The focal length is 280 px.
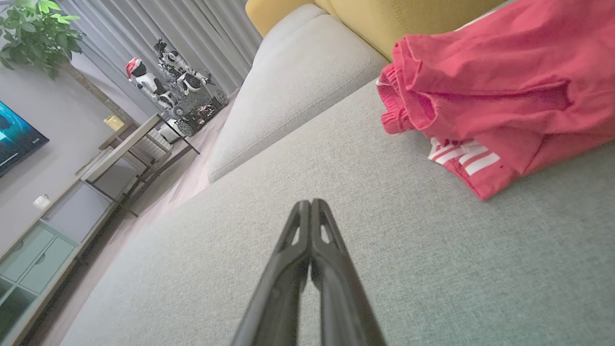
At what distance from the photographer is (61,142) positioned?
2633mm

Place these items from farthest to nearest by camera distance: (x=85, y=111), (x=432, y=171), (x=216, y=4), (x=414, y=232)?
(x=216, y=4), (x=85, y=111), (x=432, y=171), (x=414, y=232)

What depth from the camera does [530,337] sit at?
0.131m

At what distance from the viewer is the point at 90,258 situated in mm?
2220

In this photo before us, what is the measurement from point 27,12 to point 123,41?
978 millimetres

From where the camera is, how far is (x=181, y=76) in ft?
10.998

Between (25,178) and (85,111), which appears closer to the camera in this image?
(25,178)

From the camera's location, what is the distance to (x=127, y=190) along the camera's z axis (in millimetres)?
2693

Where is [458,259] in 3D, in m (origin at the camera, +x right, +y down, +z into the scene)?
(0.096, 0.055, 0.172)

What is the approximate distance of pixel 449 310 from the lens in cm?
15.8

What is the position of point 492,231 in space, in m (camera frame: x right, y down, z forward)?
(0.116, 0.036, 0.171)

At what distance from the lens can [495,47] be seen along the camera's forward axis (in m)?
0.182

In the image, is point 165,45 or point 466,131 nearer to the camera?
point 466,131

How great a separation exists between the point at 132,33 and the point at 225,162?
375.0 centimetres

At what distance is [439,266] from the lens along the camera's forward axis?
0.578ft

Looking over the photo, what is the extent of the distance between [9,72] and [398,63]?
3.786 meters

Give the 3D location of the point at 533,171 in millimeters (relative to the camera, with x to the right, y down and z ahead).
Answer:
(138, -1, 167)

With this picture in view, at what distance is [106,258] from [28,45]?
231.8 cm

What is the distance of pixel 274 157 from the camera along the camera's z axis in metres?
0.438

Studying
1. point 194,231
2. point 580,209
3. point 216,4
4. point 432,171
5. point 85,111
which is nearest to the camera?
point 580,209

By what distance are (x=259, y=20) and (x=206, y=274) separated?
9.630ft

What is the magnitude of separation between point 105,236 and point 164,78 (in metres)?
2.088

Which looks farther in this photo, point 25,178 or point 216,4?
point 216,4
